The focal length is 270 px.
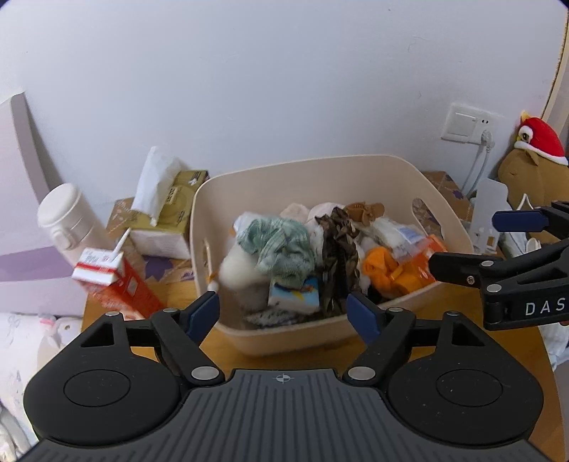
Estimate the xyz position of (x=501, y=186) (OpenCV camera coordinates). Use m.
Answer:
(0.349, -0.079, 0.315)

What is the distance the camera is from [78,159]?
0.38m

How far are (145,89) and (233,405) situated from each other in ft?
1.42

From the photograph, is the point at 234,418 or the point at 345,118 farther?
the point at 345,118

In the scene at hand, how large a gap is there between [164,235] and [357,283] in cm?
25.7

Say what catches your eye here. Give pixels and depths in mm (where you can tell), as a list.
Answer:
- plush toy (533, 160)
- dark brown bow (338, 256): 267 mm
- white flask (68, 217): 205 mm
- cable (487, 140)
- cream bin (356, 167): 361 mm
- tissue box (171, 213): 352 mm

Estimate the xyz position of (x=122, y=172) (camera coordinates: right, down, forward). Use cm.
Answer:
(-30.7, -12.0, 42.4)

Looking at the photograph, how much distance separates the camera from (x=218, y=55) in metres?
0.31

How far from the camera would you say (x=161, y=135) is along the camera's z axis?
0.39 metres

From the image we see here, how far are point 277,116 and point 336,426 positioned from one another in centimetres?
43.2

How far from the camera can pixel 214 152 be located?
43.7cm

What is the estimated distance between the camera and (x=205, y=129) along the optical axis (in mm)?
401

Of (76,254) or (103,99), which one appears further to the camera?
(103,99)

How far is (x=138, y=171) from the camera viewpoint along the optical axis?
0.43m

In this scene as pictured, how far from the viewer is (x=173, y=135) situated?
1.297ft

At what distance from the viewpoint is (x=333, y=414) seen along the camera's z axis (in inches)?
1.86

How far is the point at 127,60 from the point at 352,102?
371mm

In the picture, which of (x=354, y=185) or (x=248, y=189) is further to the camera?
(x=354, y=185)
